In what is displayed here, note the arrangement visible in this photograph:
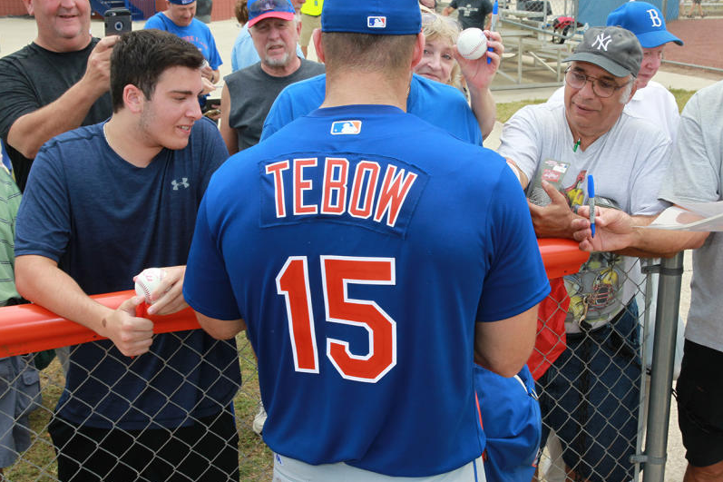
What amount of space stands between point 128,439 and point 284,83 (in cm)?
233

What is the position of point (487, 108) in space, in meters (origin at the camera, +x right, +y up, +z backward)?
(0.50, 0.53, -2.93)

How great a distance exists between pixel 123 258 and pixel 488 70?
4.89 ft

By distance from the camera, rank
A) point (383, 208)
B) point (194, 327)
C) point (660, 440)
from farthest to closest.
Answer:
point (660, 440)
point (194, 327)
point (383, 208)

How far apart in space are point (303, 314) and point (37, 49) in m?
2.38

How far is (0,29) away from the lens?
2648 centimetres

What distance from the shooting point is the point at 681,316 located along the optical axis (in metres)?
4.89

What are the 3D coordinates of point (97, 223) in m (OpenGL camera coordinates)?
(-0.84, 0.06, -2.39)

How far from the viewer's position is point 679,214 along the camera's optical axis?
90.1 inches

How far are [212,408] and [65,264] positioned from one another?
676 mm

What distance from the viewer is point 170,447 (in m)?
2.58

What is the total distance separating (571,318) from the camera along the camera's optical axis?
2702mm

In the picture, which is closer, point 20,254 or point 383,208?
point 383,208

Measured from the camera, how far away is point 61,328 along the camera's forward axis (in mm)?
1994

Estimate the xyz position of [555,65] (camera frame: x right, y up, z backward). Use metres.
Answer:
(3.92, 3.53, -14.75)

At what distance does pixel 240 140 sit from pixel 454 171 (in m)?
2.93

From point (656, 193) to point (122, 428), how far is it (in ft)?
6.66

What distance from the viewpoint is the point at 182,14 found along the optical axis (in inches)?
261

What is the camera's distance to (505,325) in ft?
5.51

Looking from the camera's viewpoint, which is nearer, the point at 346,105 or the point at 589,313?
the point at 346,105

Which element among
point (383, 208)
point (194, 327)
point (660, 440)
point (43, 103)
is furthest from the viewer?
point (43, 103)

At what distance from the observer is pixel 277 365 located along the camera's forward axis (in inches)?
68.6
